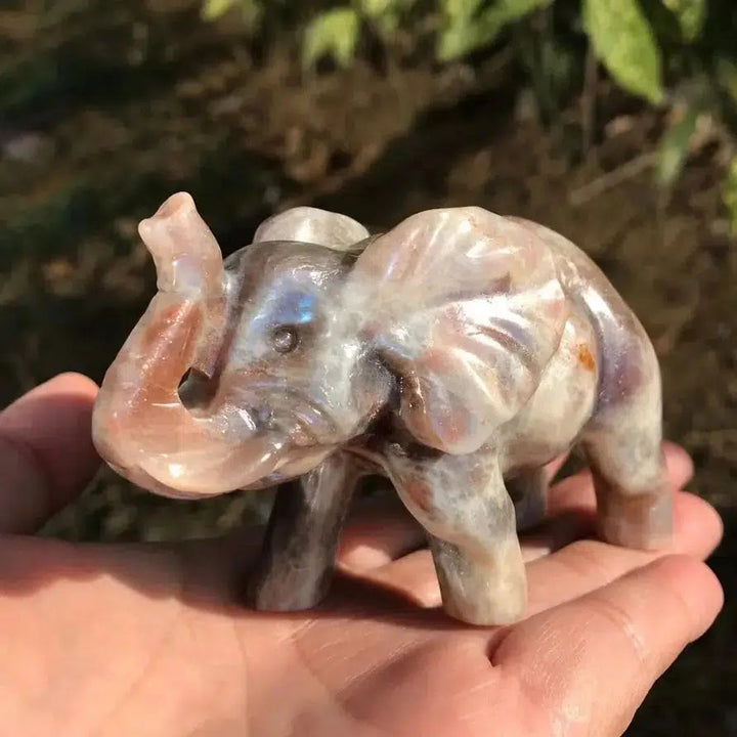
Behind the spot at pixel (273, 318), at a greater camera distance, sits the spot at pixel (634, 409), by 1.5 in.
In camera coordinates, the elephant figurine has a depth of 9.5 in.
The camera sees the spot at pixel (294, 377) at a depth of 9.3 in.
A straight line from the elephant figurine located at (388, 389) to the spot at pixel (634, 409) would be 2.2 in long.
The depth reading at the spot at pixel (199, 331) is 9.2 in.
